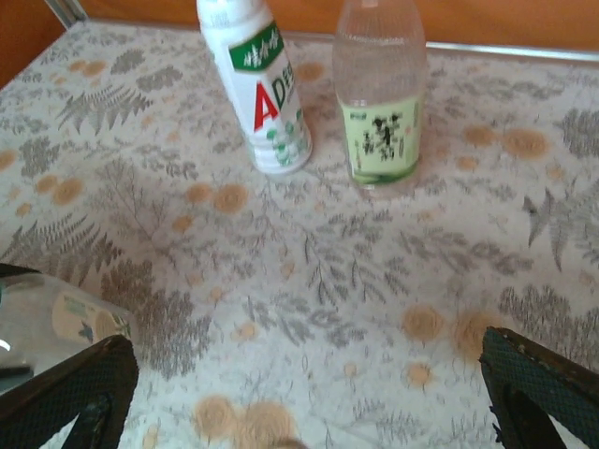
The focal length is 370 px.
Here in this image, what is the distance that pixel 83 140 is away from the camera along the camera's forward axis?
0.48 meters

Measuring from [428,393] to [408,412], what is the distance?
0.02 m

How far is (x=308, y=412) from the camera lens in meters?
0.26

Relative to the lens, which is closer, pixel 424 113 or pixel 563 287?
pixel 563 287

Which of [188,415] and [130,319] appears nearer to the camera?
[188,415]

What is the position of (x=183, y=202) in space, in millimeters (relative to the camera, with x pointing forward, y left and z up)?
(389, 125, 27)

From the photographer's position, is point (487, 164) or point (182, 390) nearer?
point (182, 390)

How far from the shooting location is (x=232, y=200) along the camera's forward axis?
0.38 meters

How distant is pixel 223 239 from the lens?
1.161 feet

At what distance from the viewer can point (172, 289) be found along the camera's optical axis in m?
0.34

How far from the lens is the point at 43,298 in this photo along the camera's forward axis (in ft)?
0.72

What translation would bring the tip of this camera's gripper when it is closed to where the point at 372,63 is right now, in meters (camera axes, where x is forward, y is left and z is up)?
(0.127, -0.042, 0.133)

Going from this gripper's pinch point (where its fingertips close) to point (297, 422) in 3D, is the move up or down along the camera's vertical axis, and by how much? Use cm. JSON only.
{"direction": "down", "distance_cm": 10.7}

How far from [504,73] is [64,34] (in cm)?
72.7

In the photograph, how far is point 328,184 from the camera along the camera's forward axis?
1.190 ft

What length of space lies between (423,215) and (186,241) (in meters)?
0.23

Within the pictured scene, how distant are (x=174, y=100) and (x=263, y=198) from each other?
0.23 meters

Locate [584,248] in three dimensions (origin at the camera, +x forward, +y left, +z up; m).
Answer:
(0.282, -0.222, -0.016)

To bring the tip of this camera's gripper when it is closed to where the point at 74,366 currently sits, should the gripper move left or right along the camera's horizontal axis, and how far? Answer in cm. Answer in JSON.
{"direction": "left", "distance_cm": 4.8}

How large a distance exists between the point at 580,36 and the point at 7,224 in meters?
0.69

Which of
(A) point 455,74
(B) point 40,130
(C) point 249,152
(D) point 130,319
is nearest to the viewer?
(D) point 130,319

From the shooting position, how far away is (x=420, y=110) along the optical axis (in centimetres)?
25.7

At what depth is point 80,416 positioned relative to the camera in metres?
0.08

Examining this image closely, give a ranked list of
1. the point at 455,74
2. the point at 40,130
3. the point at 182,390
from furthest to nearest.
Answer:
the point at 40,130 > the point at 455,74 > the point at 182,390

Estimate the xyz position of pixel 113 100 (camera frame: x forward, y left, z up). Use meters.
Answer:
(0.515, 0.267, 0.182)

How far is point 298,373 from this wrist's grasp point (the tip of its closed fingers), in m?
0.20

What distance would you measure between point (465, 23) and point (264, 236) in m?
0.36
